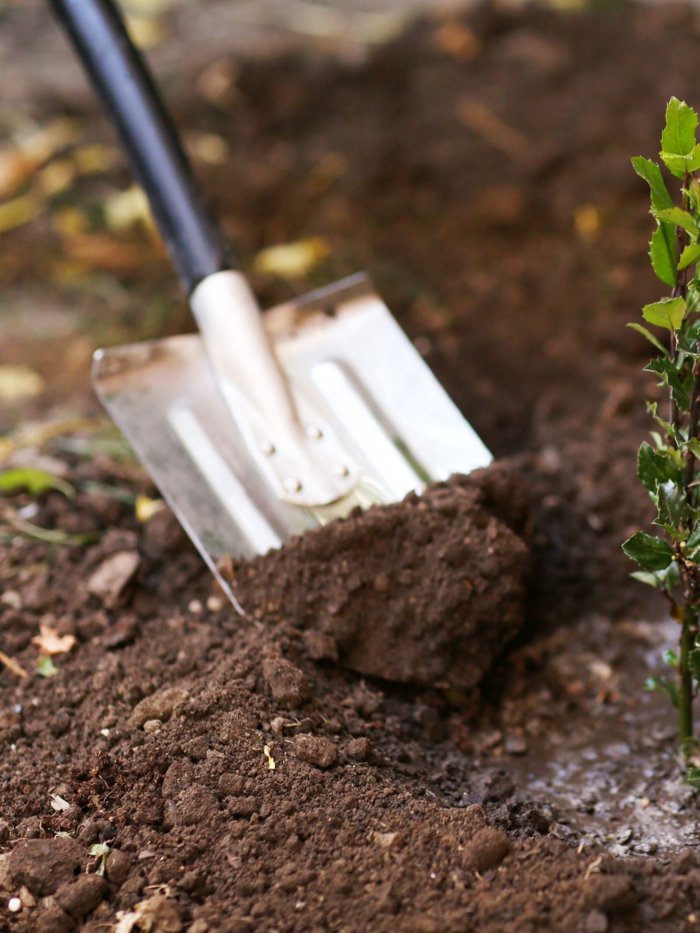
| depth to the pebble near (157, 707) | 28.1 inches |
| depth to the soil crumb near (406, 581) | 30.9 inches |
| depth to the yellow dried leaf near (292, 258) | 43.1 inches |
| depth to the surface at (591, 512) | 35.0 inches |
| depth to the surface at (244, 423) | 34.1 inches |
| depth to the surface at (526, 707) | 31.9 inches |
